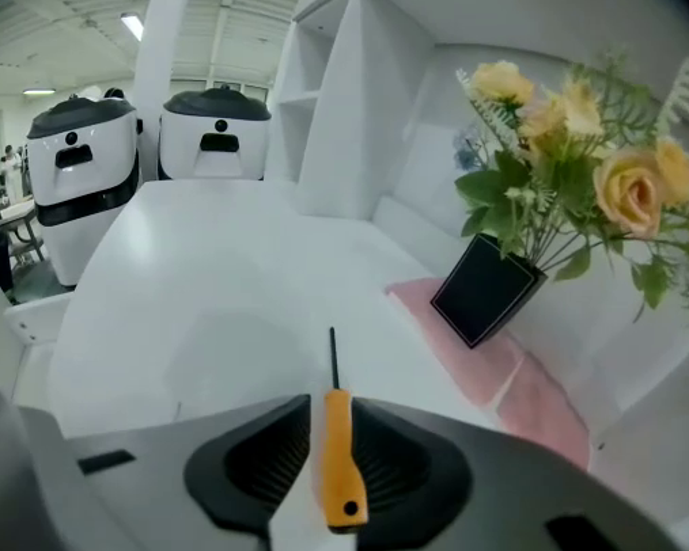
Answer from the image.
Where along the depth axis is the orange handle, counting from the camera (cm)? 11 cm
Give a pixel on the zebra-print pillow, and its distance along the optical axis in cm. This image doesn't seem to have a zebra-print pillow in it.
